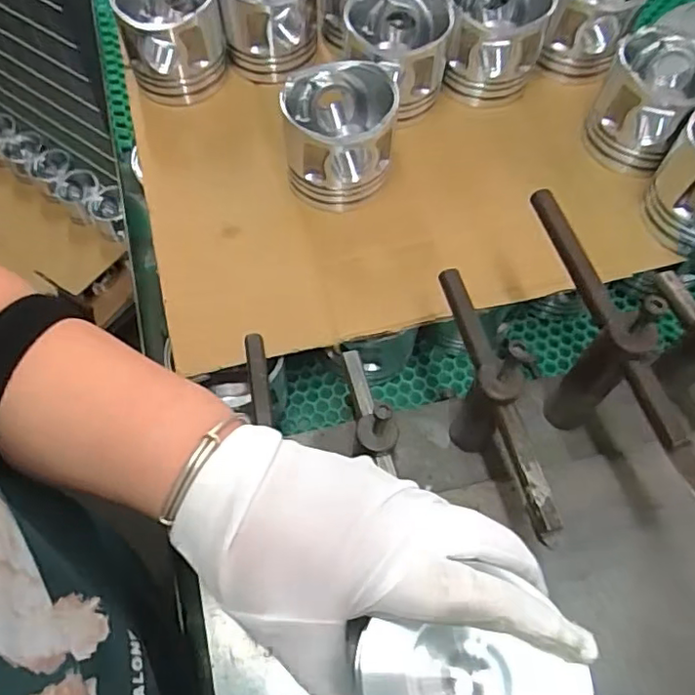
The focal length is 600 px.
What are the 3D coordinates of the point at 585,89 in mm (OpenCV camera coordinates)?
(211, -230, 557)

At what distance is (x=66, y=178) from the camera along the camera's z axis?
47.98 inches

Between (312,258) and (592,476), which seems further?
(312,258)

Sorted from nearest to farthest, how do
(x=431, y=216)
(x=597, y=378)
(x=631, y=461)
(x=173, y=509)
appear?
(x=173, y=509), (x=597, y=378), (x=631, y=461), (x=431, y=216)

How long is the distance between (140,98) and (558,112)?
0.372 metres

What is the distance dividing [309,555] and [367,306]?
24.7 centimetres

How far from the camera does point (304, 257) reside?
1.512 feet

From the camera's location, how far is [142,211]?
0.602 metres

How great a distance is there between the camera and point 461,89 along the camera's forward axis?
0.536 metres

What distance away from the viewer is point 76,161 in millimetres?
1220

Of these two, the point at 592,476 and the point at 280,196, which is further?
the point at 280,196

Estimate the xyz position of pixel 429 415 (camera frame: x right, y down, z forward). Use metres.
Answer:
(0.049, 0.041, 0.363)

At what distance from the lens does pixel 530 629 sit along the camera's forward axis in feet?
0.704

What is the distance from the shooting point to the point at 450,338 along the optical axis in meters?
0.507

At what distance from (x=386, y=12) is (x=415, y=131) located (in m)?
0.099

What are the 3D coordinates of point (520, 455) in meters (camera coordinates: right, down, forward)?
(0.082, 0.052, 0.288)

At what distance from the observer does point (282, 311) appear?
43.5cm

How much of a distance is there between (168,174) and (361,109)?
174mm

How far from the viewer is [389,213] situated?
47.9cm

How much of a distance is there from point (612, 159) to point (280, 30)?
30.0cm

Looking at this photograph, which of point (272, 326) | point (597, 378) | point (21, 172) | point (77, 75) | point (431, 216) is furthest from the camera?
point (21, 172)

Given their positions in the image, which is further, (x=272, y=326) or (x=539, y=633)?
(x=272, y=326)

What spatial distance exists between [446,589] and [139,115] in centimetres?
49.9
